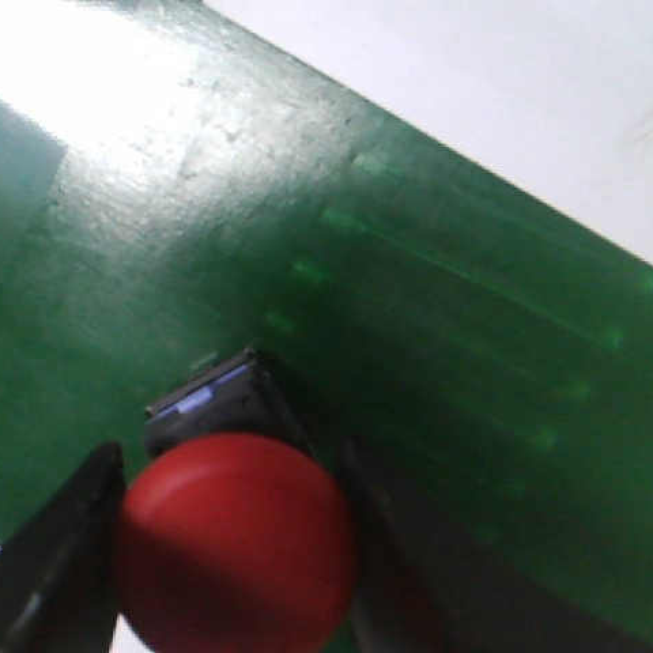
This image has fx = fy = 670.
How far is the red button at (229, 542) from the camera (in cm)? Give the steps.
Real size ~ 3.3 cm
Endpoints: (116, 542), (353, 542)
Apparent size = 353 - 116 = 237 px
Distance = focal length * real size / apparent size = 670 * 3.3 / 237 = 9.3 cm
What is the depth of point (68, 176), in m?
0.167
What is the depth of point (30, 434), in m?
0.176
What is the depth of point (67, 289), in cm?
17.1
